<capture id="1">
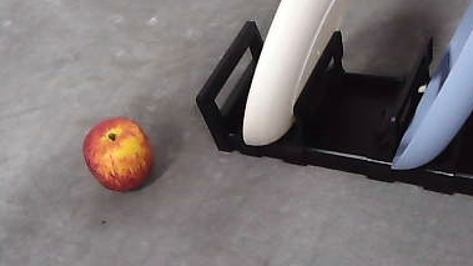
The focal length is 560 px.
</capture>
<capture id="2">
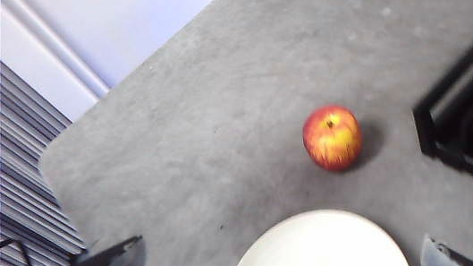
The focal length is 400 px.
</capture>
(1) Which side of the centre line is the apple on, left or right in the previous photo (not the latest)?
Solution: left
